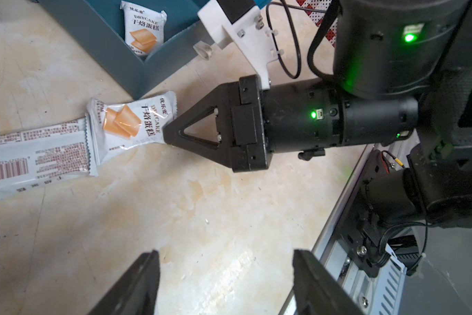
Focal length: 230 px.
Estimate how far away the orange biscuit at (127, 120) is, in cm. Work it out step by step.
Actual size ≈ 2.3 cm
Opposite edges: (119, 113), (138, 130)
Size in the image = √((138 − 119)² + (130 − 113)²) = 25 px
Depth = focal length × actual size ÷ size in the image = 230 × 2.3 ÷ 25 = 21.2 cm
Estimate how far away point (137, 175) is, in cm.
21.8
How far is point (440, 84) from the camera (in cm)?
13.9
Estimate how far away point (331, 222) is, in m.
0.30
